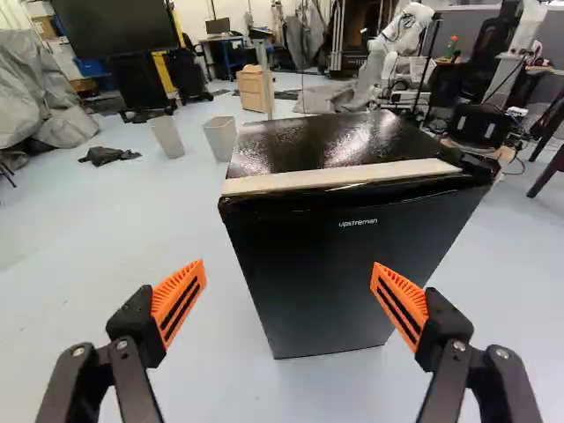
**Question:** what's the real distance the pale strip at (343,175) to the fridge at (343,256)
Tell me briefly.
**Answer:** About 0.17m.

**Question:** is the wooden drawer cabinet at (256,92) behind the fridge at (343,256) depth-wise
**Answer:** Yes

**Question:** Not the pixel distance, the real one: how far is the wooden drawer cabinet at (256,92) from pixel (522,172)? Tell me briefly.
**Answer:** Somewhere around 3.21m.

